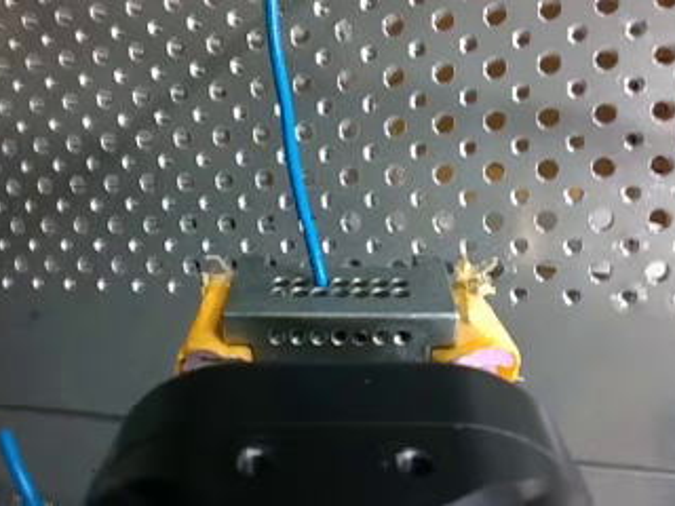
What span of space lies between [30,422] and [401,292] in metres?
0.298

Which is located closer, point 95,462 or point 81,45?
point 81,45

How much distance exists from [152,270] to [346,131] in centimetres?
11.8

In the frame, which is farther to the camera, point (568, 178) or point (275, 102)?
point (275, 102)

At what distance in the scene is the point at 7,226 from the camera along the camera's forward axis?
1.084 feet

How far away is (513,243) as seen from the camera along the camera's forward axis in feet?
0.836

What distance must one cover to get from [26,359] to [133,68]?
0.166 m

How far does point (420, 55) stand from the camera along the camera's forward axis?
25.7 centimetres

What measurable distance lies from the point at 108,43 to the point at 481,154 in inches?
7.07

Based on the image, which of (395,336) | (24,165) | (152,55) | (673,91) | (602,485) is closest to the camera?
(395,336)

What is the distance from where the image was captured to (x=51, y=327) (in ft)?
1.086

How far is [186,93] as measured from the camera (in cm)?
28.8

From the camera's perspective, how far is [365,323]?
0.382 ft

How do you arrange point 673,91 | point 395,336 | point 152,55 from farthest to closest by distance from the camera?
point 152,55, point 673,91, point 395,336

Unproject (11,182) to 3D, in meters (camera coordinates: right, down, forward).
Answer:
(-0.167, -0.036, 0.326)

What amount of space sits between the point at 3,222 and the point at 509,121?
25.7 cm

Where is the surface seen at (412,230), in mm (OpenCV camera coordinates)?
(31, -9, 265)

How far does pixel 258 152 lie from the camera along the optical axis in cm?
28.1

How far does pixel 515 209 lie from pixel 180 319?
16.4 centimetres

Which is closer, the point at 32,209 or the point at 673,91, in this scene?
the point at 673,91

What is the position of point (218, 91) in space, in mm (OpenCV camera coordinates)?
(-54, -73, 286)

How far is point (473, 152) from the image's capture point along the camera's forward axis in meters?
0.255

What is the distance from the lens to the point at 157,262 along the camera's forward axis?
308mm
